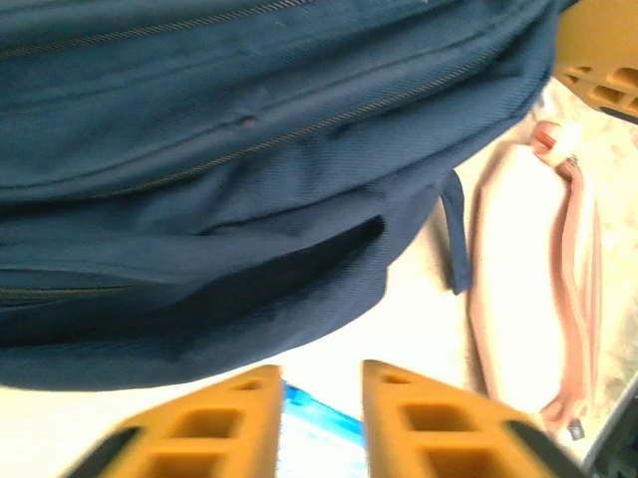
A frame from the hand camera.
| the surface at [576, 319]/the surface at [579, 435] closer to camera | surface at [579, 435] |
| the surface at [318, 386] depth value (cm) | 21.3 |
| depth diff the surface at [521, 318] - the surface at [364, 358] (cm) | 4.6 |
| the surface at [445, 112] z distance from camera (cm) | 13.3 |
